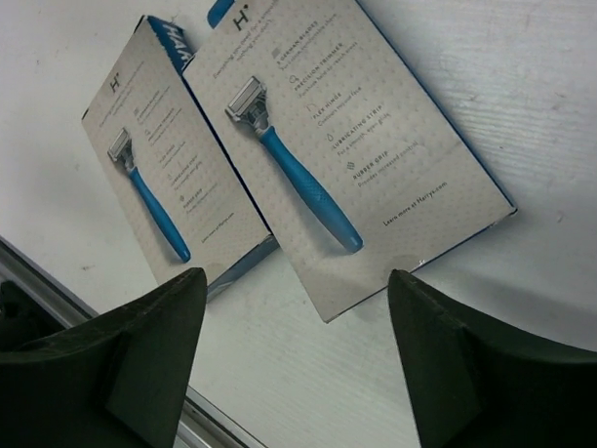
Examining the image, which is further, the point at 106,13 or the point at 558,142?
the point at 106,13

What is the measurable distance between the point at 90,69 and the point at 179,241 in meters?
0.224

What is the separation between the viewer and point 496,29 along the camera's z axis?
18.5 cm

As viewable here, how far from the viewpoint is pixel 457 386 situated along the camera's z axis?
84mm

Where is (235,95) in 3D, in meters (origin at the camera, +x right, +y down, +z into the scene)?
(-0.038, -0.078, 0.231)

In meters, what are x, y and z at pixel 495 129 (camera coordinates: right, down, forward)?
(0.098, -0.047, 0.189)

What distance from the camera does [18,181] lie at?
0.466 m

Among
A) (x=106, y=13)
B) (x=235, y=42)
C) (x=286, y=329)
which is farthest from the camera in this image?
(x=106, y=13)

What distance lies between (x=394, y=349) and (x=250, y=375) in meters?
0.118

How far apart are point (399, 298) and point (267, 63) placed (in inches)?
6.00

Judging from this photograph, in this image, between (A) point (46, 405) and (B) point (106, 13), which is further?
(B) point (106, 13)

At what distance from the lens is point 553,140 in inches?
6.96

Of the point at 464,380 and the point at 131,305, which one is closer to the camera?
the point at 464,380

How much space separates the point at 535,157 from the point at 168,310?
176mm

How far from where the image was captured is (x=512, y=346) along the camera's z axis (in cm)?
7.3

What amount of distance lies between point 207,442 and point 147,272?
0.502ft

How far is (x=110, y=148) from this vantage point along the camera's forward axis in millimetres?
302

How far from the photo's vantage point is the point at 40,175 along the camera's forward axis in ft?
1.428

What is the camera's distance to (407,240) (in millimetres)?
182

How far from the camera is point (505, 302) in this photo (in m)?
0.193

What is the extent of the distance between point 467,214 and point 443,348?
0.092 meters

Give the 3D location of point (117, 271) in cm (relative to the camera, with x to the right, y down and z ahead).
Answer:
(-17.4, 4.6, 36.8)

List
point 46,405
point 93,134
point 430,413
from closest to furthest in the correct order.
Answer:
point 46,405 < point 430,413 < point 93,134
